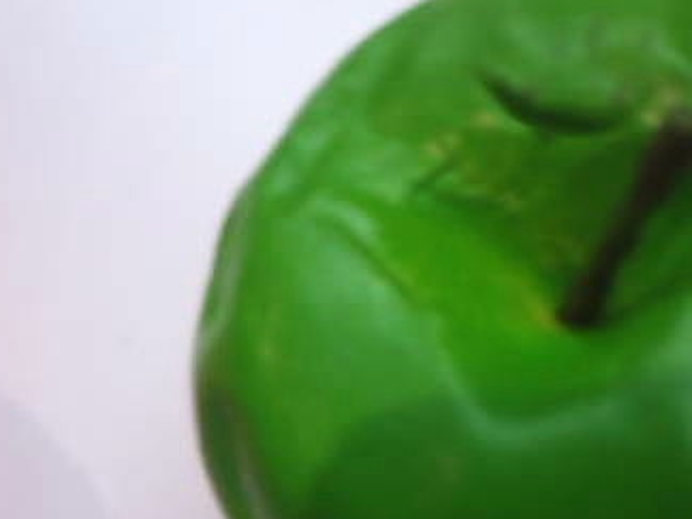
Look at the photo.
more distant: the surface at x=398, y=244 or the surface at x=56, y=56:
The surface at x=56, y=56
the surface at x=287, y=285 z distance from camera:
79 millimetres
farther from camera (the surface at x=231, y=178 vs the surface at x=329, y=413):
The surface at x=231, y=178
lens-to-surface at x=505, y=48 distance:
80 millimetres
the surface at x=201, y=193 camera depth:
177 millimetres
